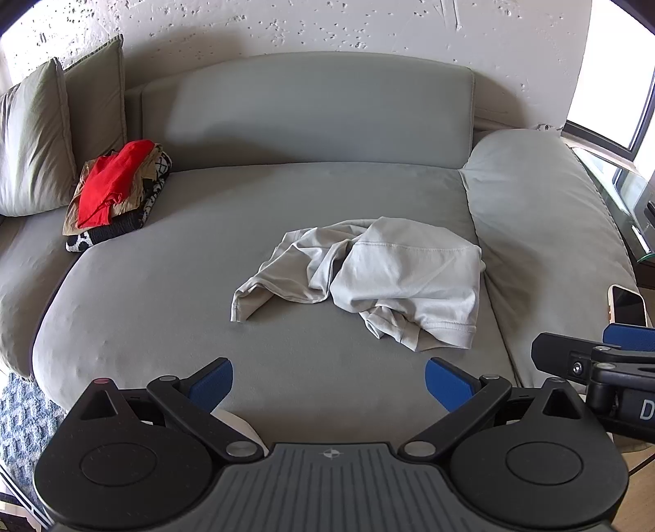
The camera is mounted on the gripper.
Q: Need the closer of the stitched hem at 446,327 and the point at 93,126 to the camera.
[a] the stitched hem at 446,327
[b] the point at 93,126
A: [a]
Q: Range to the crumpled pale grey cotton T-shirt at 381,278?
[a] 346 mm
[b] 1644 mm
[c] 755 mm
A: [a]
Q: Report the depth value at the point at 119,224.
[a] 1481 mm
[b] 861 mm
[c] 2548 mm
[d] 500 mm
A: [d]
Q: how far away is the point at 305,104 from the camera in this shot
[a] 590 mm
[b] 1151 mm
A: [a]
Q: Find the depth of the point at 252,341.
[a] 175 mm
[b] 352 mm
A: [b]
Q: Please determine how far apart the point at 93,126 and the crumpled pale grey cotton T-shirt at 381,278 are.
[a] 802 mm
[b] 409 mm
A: [a]
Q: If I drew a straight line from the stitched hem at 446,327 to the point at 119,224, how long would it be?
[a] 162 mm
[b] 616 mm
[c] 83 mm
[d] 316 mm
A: [b]
